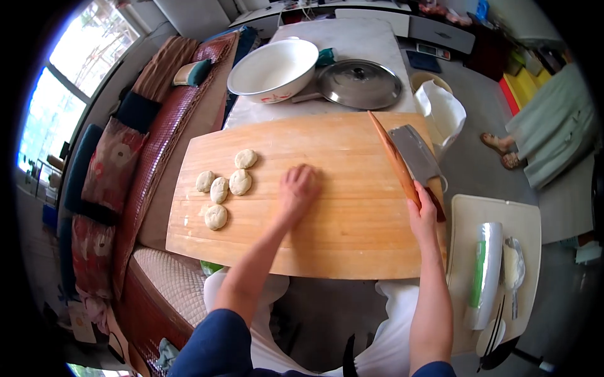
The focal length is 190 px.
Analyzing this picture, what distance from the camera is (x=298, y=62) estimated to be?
0.66m

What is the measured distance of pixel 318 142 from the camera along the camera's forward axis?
56.5 cm

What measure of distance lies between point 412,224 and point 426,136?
309 mm

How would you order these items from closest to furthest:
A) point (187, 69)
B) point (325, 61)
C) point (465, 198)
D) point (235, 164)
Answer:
point (465, 198) < point (235, 164) < point (325, 61) < point (187, 69)

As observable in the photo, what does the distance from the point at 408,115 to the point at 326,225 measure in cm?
43.5

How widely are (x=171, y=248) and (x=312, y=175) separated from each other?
59.4cm

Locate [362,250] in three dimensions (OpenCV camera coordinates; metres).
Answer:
(0.118, 0.128, 0.444)

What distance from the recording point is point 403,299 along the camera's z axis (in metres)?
0.41

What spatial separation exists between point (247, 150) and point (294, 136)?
0.522ft

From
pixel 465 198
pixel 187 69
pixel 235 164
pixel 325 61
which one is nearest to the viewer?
pixel 465 198

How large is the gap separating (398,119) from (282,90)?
15.75 inches

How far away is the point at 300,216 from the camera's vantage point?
49.2 centimetres

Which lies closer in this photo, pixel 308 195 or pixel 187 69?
pixel 308 195

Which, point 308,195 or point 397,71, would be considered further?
point 397,71

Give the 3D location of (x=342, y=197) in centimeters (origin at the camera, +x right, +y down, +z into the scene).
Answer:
(7.5, 0.0, 49.6)

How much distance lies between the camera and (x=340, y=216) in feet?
1.57

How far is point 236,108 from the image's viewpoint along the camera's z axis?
0.74 metres

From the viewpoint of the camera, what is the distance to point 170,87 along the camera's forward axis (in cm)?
107.4

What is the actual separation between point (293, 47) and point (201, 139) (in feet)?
1.80

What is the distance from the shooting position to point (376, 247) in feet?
1.44

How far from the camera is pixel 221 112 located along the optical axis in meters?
1.08

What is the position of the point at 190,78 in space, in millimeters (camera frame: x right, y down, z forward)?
(-831, -809, 937)

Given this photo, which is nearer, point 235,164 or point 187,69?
point 235,164
